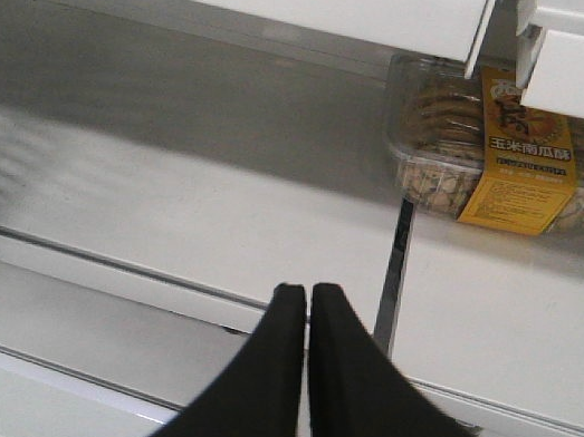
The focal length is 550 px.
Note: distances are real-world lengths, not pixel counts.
The spot at x=412, y=204 and the spot at x=446, y=240 are 49 mm apart.
The estimated depth of the spot at x=446, y=240 from the camera is 489 mm.
The range from the camera to the spot at x=478, y=295 is 456 mm.
